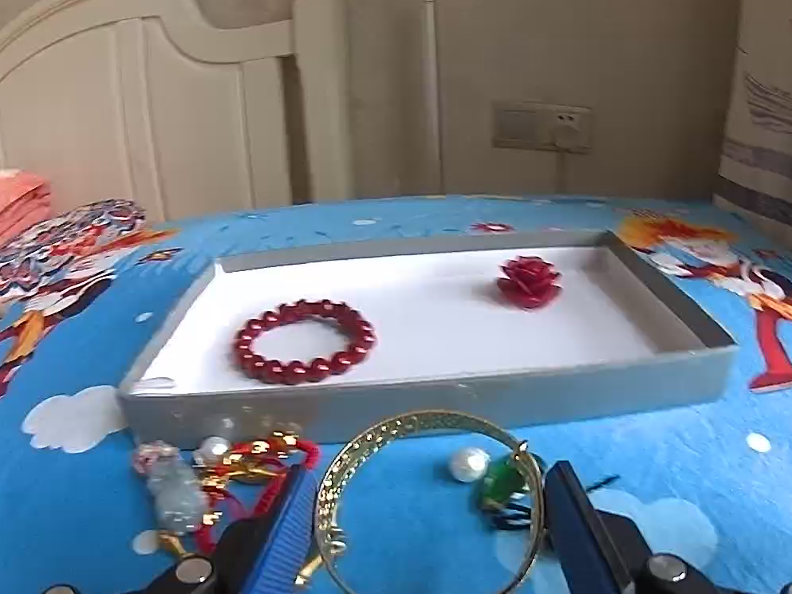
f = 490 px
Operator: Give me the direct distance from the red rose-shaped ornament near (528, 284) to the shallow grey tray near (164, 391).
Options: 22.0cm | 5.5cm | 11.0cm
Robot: 22.0cm
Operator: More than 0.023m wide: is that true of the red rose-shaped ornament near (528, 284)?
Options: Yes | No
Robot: Yes
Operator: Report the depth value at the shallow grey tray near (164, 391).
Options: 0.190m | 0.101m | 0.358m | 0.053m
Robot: 0.190m
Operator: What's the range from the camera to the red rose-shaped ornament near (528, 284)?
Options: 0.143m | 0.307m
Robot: 0.307m
